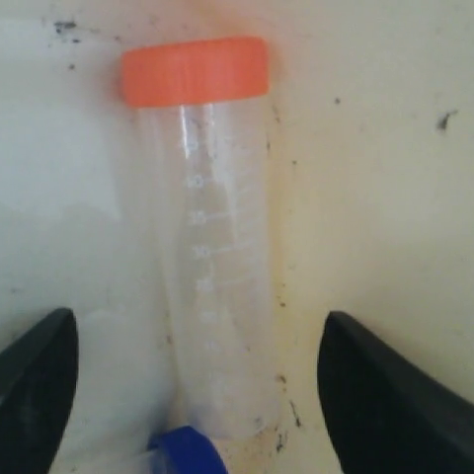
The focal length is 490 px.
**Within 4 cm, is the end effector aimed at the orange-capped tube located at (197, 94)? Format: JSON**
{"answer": false}

